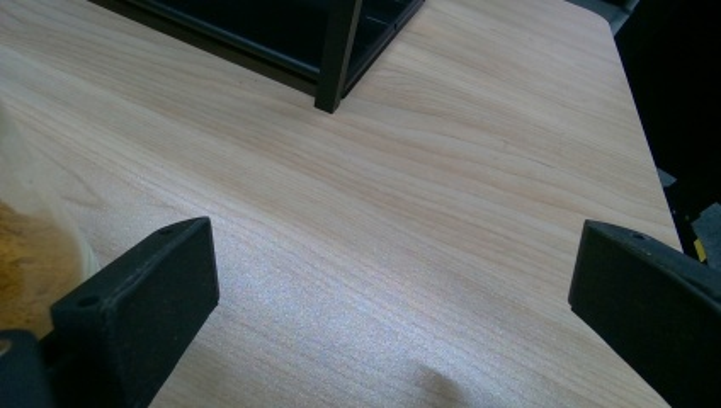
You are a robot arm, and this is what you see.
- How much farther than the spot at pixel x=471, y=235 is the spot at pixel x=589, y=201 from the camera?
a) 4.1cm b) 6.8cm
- a) 4.1cm
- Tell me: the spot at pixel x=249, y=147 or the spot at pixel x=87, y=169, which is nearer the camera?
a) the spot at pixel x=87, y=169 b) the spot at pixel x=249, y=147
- a) the spot at pixel x=87, y=169
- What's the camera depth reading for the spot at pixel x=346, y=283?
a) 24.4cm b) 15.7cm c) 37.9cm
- b) 15.7cm
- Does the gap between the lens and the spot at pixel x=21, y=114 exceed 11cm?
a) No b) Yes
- b) Yes
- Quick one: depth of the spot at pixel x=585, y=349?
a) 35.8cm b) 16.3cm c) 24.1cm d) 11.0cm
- b) 16.3cm
